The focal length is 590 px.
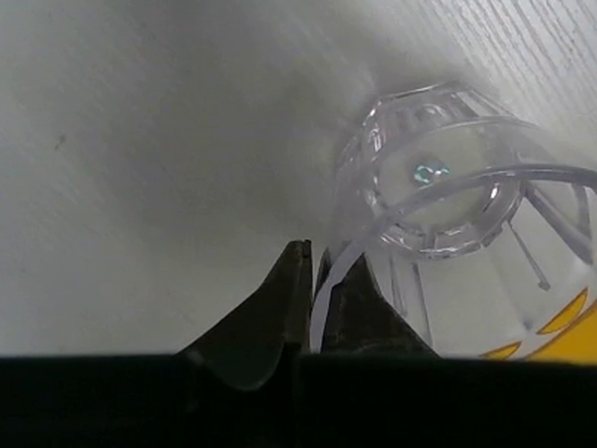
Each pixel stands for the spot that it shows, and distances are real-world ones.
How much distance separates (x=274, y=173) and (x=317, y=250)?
0.034m

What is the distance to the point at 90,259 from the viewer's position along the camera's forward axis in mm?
222

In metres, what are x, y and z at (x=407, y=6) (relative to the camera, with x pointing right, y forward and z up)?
(0.033, 0.172, 0.066)

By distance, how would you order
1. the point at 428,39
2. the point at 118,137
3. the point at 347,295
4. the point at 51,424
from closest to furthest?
the point at 51,424 < the point at 347,295 < the point at 428,39 < the point at 118,137

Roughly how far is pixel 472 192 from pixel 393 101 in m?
0.046

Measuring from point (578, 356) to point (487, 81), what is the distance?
123mm

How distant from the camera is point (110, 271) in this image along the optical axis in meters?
0.224

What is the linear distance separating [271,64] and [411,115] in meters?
0.048

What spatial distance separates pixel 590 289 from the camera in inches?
8.56

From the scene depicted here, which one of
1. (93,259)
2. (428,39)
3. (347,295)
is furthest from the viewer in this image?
(93,259)

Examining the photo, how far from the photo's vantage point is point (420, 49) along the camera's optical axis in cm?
17.8

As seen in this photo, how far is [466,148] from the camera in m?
0.197

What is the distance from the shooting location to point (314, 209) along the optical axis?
0.679 feet

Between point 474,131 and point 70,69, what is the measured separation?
13.3 cm

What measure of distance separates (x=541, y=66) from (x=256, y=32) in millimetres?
91

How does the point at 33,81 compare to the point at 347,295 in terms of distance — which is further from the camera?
the point at 33,81

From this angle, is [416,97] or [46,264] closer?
[416,97]

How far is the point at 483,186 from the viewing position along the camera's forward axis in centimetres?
20.4

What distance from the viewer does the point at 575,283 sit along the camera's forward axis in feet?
0.713

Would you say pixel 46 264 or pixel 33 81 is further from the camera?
pixel 46 264

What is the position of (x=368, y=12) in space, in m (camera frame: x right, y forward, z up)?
(0.021, 0.174, 0.064)

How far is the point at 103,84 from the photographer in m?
0.190

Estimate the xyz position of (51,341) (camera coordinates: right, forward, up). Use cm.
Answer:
(-9.7, 24.1, -4.6)
